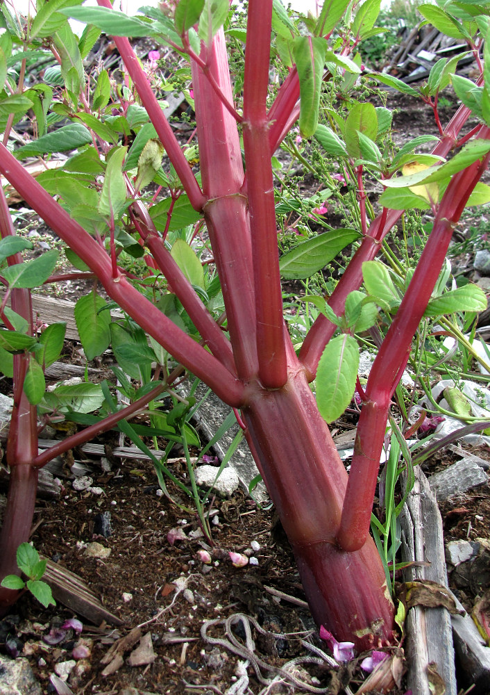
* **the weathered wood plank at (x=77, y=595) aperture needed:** 2 centimetres
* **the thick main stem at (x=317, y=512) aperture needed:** 4 centimetres
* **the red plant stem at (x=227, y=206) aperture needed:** 2 centimetres
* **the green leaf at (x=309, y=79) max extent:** 5 centimetres
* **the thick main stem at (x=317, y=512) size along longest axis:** 15 centimetres
